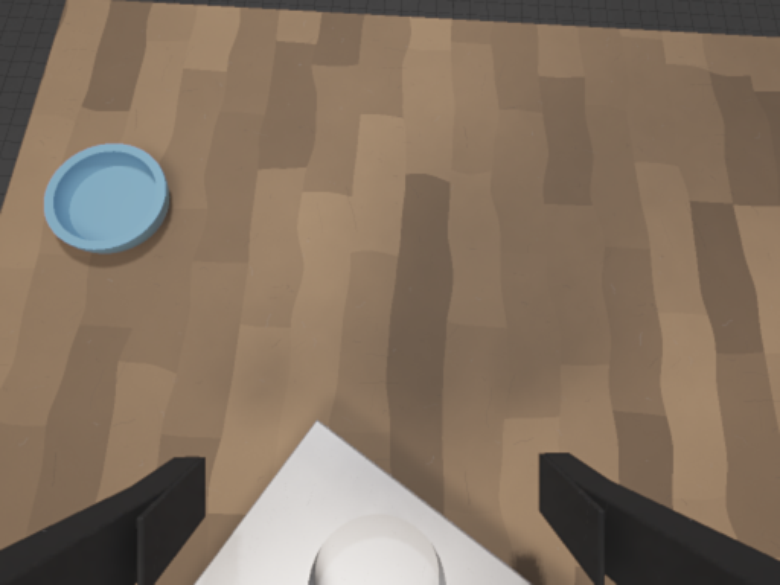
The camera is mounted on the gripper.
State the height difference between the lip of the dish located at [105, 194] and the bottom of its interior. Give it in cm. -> 1.0
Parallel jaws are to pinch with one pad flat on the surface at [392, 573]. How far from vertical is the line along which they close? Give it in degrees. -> 0
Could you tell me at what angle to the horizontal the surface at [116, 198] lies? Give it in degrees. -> 0
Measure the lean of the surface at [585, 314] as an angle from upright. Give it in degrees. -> 90
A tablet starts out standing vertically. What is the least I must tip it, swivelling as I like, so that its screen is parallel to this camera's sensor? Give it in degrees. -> 72
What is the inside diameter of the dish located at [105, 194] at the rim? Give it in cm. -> 4.8
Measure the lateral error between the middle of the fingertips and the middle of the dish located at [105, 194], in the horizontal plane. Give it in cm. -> 18.2
